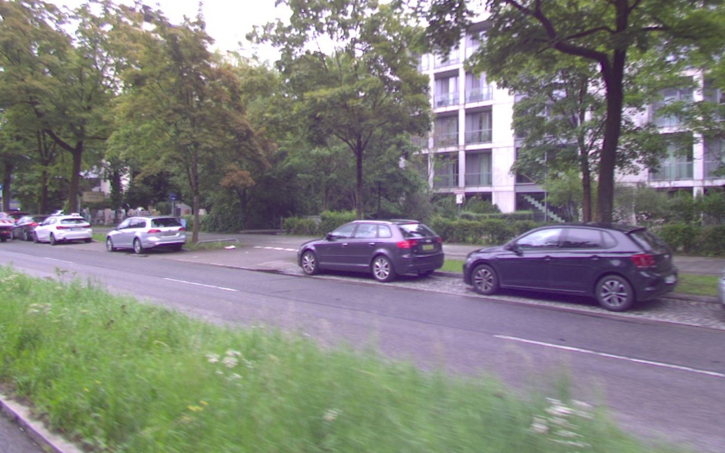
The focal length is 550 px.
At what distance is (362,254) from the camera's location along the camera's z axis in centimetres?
1306

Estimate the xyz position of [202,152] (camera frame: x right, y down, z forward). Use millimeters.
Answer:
(-6383, -2900, 22541)

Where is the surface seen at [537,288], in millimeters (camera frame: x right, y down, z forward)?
(3218, 1104, 9975)

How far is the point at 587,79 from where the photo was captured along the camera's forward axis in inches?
797

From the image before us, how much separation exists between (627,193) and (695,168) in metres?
6.59

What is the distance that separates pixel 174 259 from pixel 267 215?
17307 mm

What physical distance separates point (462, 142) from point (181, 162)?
77.6 ft

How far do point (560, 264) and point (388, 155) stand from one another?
927 inches

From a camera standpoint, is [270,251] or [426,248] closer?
[426,248]

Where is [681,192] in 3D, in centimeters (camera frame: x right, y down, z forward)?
(1718, -178, 2863)

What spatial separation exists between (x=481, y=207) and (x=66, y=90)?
2745cm

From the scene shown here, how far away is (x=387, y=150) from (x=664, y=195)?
15290mm

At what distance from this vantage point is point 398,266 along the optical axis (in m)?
12.5

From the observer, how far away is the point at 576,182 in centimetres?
2415

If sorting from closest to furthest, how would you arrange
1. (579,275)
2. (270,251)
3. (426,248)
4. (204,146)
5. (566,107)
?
(579,275), (426,248), (566,107), (270,251), (204,146)

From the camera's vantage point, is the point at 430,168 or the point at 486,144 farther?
the point at 430,168

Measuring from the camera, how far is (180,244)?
2247 cm

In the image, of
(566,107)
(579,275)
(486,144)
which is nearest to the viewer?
(579,275)

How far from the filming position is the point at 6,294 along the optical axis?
756 centimetres

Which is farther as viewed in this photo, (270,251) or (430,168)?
(430,168)

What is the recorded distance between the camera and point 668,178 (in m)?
25.7

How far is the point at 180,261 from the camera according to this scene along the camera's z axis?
64.7ft

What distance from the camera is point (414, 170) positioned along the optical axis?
39273mm
